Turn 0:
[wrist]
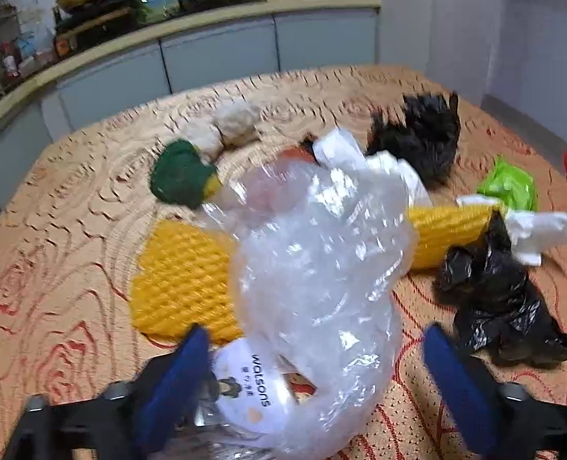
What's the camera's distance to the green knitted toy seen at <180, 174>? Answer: 22.9 centimeters
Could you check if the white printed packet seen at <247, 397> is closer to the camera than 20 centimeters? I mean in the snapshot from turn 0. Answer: Yes
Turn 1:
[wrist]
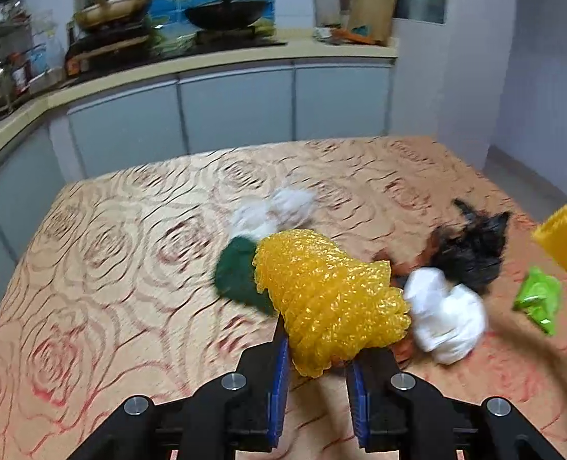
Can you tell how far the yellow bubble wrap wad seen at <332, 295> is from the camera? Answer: 9.6 centimeters
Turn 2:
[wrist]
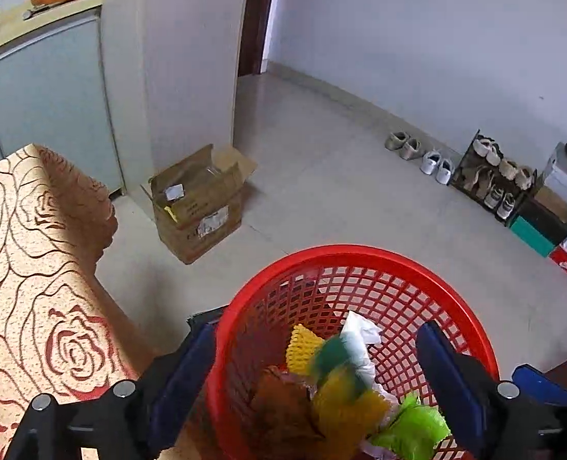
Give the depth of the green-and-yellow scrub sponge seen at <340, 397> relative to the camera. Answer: 20.7 centimeters
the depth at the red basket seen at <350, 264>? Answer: 24.3 centimeters
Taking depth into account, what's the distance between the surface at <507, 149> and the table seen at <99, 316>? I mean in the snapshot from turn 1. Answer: 260.4 centimeters
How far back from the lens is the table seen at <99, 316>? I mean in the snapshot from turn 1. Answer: 23.6 centimeters
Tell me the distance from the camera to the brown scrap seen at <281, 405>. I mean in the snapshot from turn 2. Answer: 21.6 centimeters
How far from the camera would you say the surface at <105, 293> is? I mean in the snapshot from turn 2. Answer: 20.8 centimeters
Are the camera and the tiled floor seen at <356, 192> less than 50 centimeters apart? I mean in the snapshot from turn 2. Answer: No
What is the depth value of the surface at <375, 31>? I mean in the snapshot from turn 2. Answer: 150.4 centimeters
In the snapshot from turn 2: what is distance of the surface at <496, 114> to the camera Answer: 130.2 centimeters
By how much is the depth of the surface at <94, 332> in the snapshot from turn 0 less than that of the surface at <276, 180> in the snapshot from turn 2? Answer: 115.4 centimeters
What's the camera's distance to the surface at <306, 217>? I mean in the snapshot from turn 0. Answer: 10.9 centimeters
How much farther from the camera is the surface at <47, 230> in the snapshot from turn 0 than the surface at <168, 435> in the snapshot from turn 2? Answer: 18.0 centimeters
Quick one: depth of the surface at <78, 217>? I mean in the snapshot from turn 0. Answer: 25.6 centimeters
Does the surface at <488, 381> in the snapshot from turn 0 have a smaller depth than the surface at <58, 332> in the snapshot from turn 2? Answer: Yes
